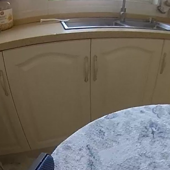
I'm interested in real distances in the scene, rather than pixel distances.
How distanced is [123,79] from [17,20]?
35.53 inches

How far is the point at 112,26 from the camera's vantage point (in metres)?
0.997

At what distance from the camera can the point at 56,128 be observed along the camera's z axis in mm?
1068

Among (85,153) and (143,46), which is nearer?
(85,153)

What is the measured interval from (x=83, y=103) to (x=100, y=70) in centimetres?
21.9

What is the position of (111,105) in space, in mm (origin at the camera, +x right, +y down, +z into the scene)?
(164, 125, 1082)

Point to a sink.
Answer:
(124,25)

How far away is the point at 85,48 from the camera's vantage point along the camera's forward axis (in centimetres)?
87.3

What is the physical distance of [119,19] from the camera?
1.285 meters

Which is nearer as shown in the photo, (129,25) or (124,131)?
(124,131)

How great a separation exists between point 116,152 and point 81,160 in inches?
2.66

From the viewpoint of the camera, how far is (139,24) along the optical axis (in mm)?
1120

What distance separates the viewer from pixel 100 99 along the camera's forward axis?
1044mm

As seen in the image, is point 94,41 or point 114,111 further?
point 114,111

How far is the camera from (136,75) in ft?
3.337

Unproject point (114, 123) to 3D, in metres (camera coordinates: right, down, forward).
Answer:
(0.064, 0.084, 0.376)

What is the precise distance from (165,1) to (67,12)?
886mm

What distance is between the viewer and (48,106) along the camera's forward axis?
979 millimetres
